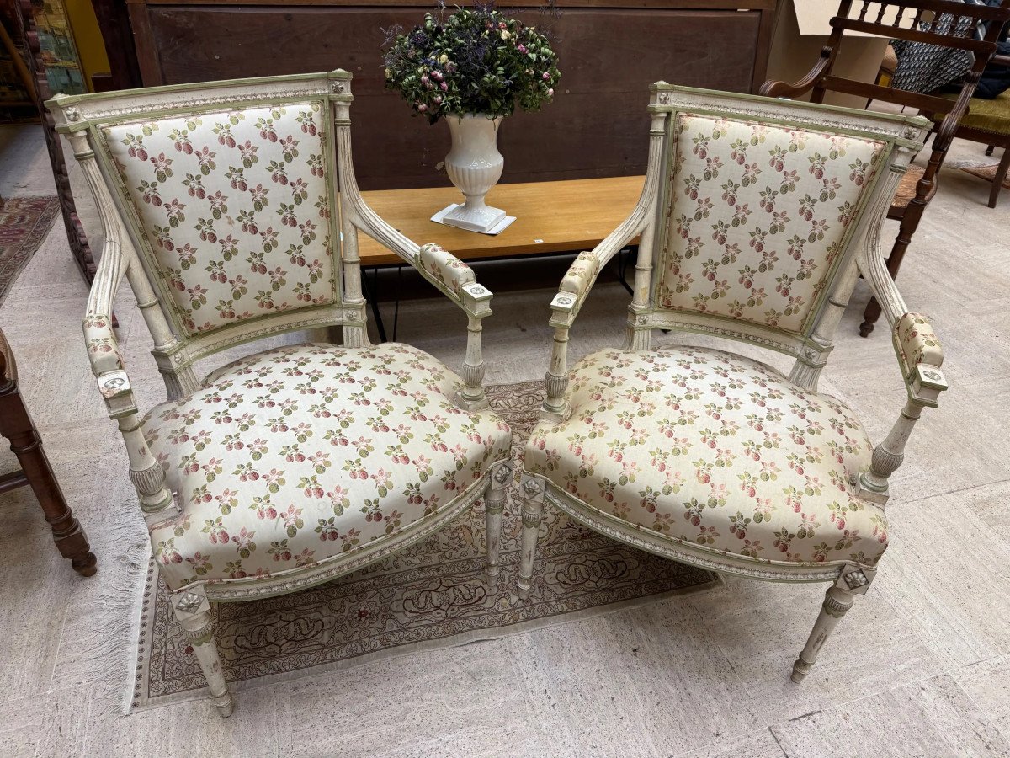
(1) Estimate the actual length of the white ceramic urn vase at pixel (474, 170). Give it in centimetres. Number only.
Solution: 25
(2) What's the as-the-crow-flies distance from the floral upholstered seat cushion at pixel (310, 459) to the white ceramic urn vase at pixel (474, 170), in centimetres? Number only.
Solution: 88
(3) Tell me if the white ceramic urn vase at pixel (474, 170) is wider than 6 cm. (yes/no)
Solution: yes
